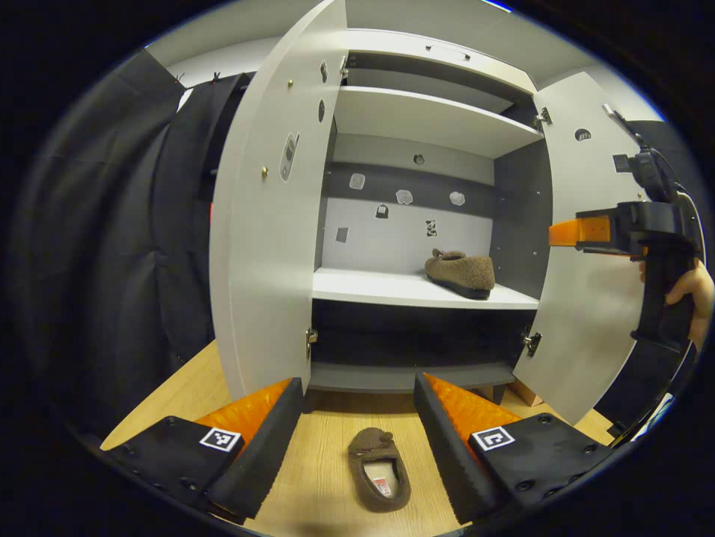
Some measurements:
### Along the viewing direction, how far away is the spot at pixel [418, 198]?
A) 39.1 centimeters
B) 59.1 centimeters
B

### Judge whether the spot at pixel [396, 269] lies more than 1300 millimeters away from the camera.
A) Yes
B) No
B

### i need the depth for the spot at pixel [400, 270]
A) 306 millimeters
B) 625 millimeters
B

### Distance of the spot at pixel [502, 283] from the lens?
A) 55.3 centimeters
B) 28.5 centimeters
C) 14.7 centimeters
A

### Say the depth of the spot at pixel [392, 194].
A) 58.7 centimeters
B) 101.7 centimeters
A

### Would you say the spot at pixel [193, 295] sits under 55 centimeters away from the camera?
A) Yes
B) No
B

